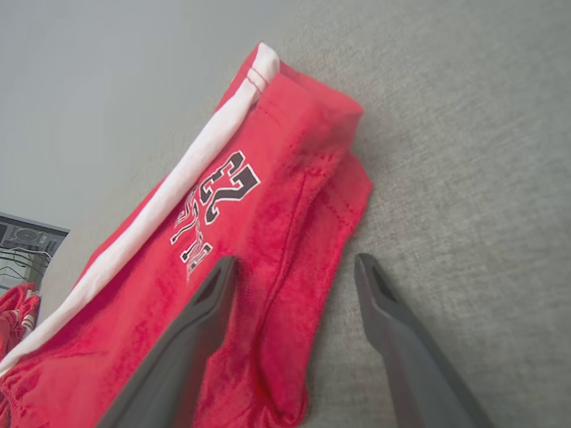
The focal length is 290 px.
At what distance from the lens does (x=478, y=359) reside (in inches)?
2.31

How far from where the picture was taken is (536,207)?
0.061 m

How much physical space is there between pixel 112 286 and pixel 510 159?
210 mm

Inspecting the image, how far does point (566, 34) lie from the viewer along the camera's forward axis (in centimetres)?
6.8

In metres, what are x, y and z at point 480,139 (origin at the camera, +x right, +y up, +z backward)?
(0.049, 0.019, -0.074)

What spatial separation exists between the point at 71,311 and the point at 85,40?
18.91 inches

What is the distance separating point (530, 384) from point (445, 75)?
8.2cm

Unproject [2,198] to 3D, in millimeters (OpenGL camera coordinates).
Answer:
(-764, 43, -792)

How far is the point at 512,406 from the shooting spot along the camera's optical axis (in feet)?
0.171

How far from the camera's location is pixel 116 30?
474 millimetres

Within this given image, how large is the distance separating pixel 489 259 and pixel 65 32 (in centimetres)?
63.0

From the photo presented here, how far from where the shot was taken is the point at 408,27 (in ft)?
0.345

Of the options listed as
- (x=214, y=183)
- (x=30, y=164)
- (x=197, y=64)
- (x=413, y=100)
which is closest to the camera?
(x=413, y=100)

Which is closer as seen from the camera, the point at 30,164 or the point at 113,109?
the point at 113,109

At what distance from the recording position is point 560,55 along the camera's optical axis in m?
0.068

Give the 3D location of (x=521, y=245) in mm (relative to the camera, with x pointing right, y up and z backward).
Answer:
(51, -7, -60)

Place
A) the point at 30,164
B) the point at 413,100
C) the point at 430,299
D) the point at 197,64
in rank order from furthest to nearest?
the point at 30,164, the point at 197,64, the point at 413,100, the point at 430,299

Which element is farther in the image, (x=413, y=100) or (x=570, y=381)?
(x=413, y=100)

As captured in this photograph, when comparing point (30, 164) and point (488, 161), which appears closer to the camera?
point (488, 161)

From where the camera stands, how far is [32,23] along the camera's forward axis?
45.1 cm

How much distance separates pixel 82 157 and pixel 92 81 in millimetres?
228

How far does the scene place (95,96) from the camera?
0.568m
